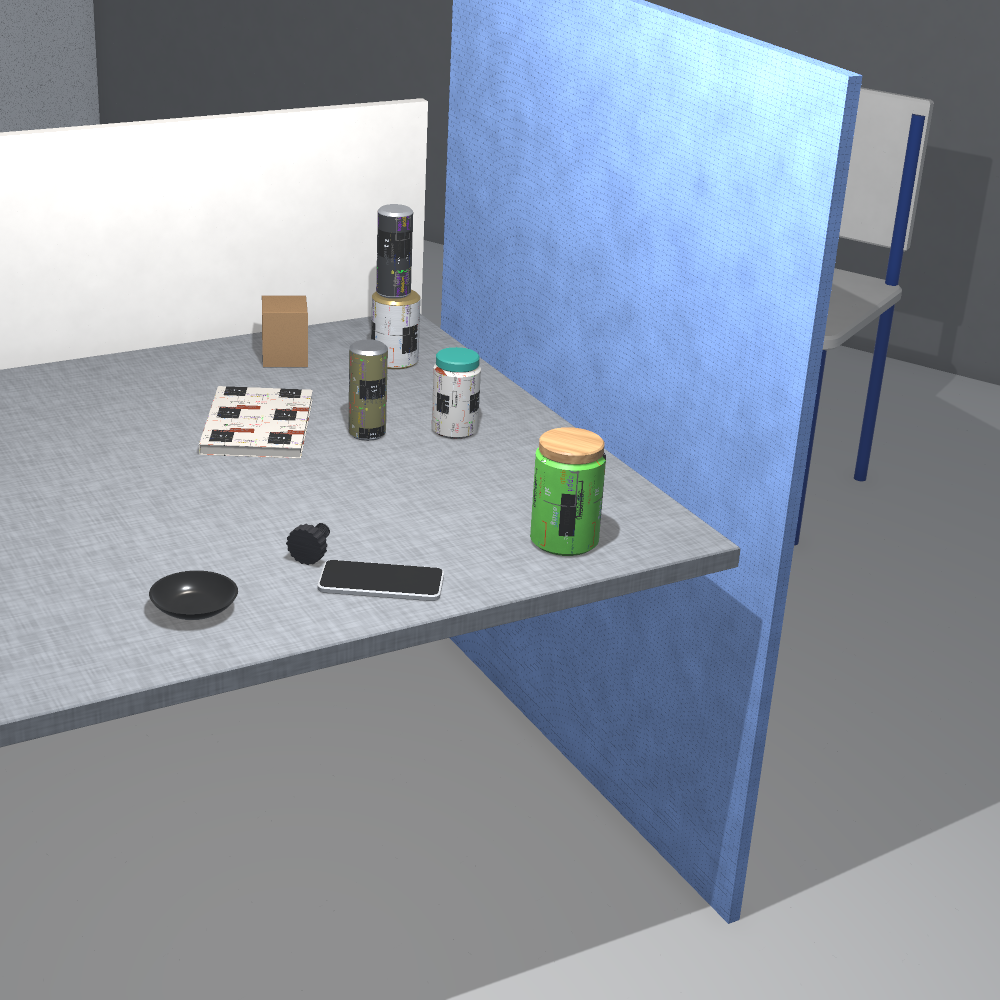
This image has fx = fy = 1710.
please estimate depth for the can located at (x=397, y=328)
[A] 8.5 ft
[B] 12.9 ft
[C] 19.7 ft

A

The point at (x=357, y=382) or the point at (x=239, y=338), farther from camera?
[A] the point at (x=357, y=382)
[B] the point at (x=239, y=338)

B

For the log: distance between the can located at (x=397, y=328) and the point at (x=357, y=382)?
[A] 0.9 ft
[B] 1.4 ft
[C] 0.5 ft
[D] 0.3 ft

A

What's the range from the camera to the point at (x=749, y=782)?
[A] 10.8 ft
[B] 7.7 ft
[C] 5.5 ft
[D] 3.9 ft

B

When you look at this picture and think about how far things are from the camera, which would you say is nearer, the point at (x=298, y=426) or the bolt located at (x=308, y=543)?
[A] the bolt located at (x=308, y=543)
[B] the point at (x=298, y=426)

A

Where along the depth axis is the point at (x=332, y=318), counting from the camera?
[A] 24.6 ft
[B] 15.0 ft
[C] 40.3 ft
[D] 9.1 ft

D

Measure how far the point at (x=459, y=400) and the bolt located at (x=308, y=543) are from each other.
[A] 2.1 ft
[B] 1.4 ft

B

